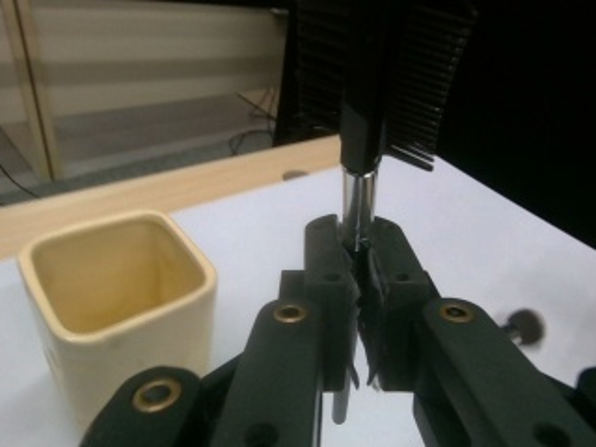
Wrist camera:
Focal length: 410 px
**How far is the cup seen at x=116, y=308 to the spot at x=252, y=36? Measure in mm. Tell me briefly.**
~1612mm

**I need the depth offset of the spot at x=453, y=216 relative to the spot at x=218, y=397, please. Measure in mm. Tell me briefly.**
Close to 463mm.

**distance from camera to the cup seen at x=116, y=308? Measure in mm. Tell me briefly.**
Depth: 273mm.

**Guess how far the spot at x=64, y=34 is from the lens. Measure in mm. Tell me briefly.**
Around 1212mm.

